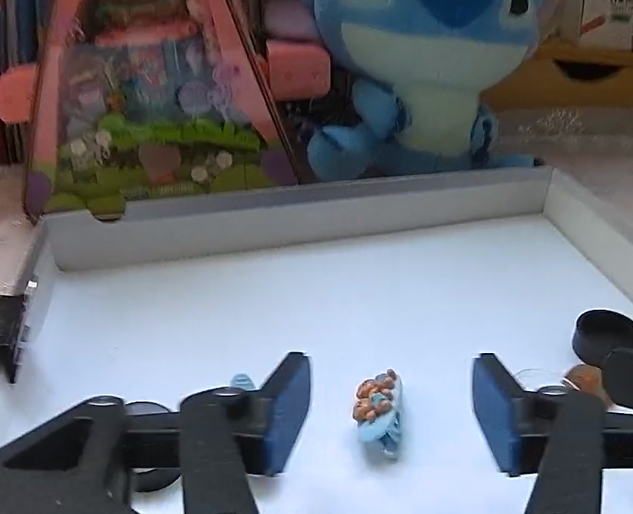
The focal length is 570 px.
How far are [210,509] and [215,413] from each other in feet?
0.093

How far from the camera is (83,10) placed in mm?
290

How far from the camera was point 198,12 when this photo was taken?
30.7cm

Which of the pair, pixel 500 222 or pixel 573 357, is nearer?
pixel 573 357

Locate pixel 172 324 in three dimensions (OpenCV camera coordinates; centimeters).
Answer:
(-6.7, 3.1, 25.5)

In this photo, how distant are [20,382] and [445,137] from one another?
279mm

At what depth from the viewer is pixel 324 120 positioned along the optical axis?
0.370 meters

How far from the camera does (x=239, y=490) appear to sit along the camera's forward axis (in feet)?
0.236

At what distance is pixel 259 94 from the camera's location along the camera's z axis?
328 millimetres

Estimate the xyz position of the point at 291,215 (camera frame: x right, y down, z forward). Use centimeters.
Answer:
(-1.4, -2.2, 30.6)

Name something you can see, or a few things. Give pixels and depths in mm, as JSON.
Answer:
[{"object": "blue plush", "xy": [426, 47], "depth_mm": 315}, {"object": "black binder clip", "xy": [8, 332], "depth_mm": 199}, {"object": "black round lid", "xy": [609, 333], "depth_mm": 229}, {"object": "brown ornament", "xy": [378, 409], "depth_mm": 197}, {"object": "pink triangular toy box", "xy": [149, 55], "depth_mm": 318}, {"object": "shallow white tray", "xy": [308, 214], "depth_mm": 308}]

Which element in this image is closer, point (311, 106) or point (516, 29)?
point (516, 29)

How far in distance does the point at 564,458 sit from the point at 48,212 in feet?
1.130

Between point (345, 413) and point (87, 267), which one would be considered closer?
point (345, 413)

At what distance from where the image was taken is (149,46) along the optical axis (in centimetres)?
31.6

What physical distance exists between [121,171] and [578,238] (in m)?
0.282

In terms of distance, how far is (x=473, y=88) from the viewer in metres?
0.344

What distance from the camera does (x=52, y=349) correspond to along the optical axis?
0.236 m
